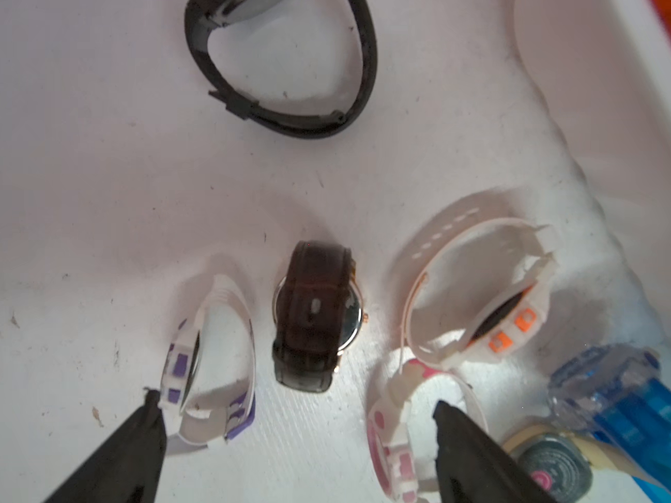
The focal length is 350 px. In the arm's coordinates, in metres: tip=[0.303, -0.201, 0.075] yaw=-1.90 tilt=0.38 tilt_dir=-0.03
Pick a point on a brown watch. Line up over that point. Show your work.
Brown watch: at (312, 316)
Where the gripper would land: (311, 331)
Gap right in the picture ≈ 0.004 m
Gap up in the picture ≈ 0.028 m
Picture right, in the arm's axes = (cos(yaw), sin(yaw)) = (cos(-1.90), sin(-1.90)) = (-0.323, -0.946)
Picture up, in the arm's axes = (-sin(yaw), cos(yaw)) = (0.946, -0.323)
Move = gap right × picture right + gap up × picture up = 0.004 × (-0.323, -0.946) + 0.028 × (0.946, -0.323) = (0.025, -0.013) m
Target = tip + move = (0.303, -0.201) + (0.025, -0.013) = (0.328, -0.214) m
Distance to move = √(0.025² + (-0.013)²) = 0.028 m
Lined up before moving (within 0.02 m)? 0.028 ≥ 0.02, so no
